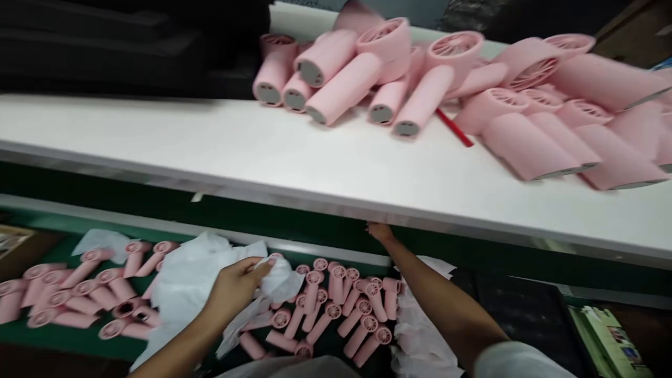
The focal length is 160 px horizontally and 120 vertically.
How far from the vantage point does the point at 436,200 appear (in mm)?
142

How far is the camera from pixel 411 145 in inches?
6.30

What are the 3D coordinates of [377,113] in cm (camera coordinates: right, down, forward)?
(4.4, -9.5, 15.7)

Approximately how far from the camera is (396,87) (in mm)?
158

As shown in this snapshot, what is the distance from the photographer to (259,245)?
0.503 meters

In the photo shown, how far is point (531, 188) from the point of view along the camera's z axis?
0.462 ft

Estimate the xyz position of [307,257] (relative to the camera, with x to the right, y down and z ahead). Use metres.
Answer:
(-0.079, 0.302, 0.546)

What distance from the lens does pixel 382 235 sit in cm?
46.5

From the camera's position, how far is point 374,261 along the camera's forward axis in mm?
598

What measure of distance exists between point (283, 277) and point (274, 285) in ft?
0.077

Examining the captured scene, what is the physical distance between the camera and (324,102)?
0.437 ft

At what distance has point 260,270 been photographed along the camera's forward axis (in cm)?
28.5

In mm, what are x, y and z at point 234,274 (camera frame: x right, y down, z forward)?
(-154, 181, 262)
